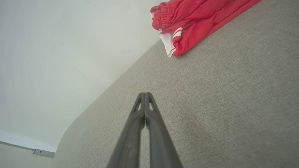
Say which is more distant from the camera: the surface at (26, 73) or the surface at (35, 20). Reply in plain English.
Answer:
The surface at (26, 73) lies farther out.
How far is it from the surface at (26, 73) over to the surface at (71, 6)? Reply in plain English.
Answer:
Around 0.416 m.
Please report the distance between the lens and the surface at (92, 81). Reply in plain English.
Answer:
About 0.602 m.
